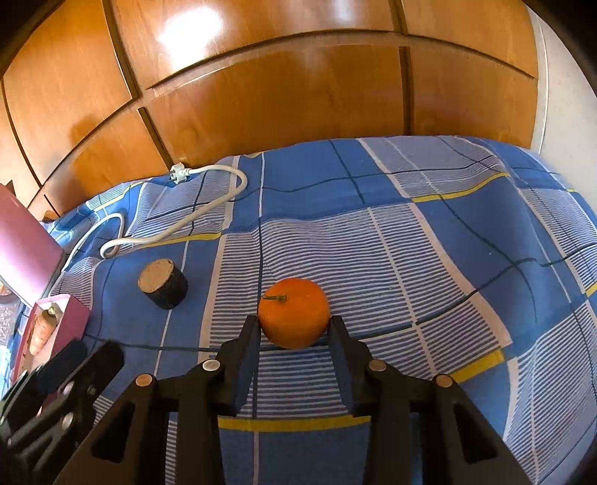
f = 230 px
Jaw opening for the orange located at <293, 312>?
Just about 3.6 cm.
Looking at this photo, what's the depth of the orange located at <293, 312>?
Estimated at 10.8 cm.
Measure the orange located at <293, 312> to the blue checked cloth located at <452, 253>, straight line.
~12.6 cm
